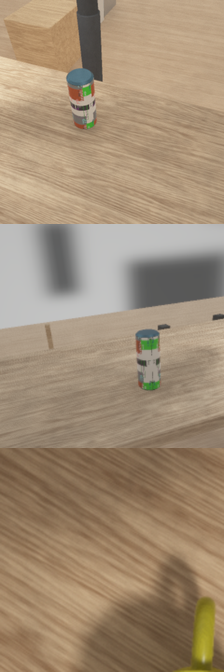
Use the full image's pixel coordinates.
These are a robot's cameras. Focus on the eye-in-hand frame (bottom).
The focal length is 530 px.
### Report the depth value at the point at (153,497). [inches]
13.2 inches, roughly.

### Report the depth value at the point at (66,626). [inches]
13.0 inches, roughly.

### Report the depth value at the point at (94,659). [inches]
12.7 inches, roughly.

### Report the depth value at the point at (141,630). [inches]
12.7 inches, roughly.

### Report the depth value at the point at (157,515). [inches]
13.1 inches, roughly.

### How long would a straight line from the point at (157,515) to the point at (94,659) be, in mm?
About 97 millimetres.

